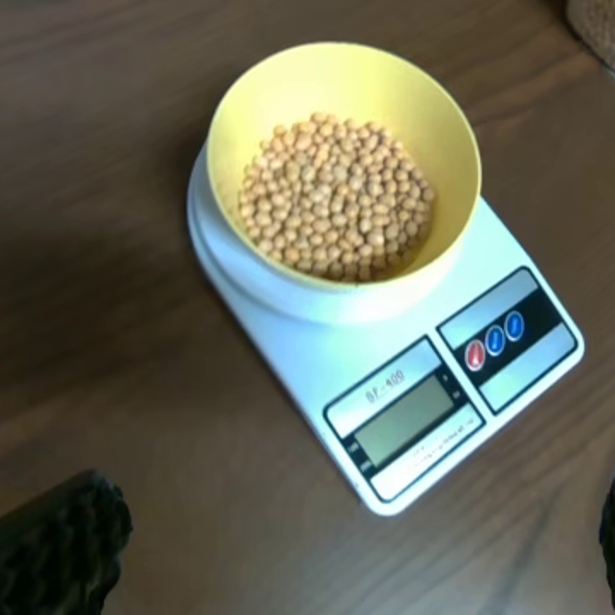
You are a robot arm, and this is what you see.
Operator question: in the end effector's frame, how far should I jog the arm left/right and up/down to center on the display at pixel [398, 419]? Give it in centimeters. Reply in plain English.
The in-plane displacement from the gripper axis to the display at pixel [398, 419] amounts to 1.6 centimeters to the right and 9.7 centimeters down.

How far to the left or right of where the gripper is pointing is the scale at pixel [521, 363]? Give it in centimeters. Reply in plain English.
Seen from the wrist camera, the scale at pixel [521, 363] is offset from the fingertips by 8.3 centimeters to the right.

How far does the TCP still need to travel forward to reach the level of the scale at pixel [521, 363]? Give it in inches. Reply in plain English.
For the fingertips to be even with the scale at pixel [521, 363], the arm must advance 7.2 inches.

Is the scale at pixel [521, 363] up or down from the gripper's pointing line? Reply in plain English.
In the gripper's frame, pointing straight at the scale at pixel [521, 363] requires the gripper to move down.

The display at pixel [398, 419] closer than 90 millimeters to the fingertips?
Nope

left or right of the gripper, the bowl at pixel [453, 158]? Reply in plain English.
Horizontally, the bowl at pixel [453, 158] is offset from the gripper to the right.

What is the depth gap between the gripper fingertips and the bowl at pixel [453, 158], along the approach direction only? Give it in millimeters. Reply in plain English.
The remaining forward travel before the fingers are even with the bowl at pixel [453, 158] is 198 millimeters.

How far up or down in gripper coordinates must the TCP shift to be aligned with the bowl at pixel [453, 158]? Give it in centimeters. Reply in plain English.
In the end effector's frame, the vertical correction needed to align with the bowl at pixel [453, 158] is 2.0 centimeters up.

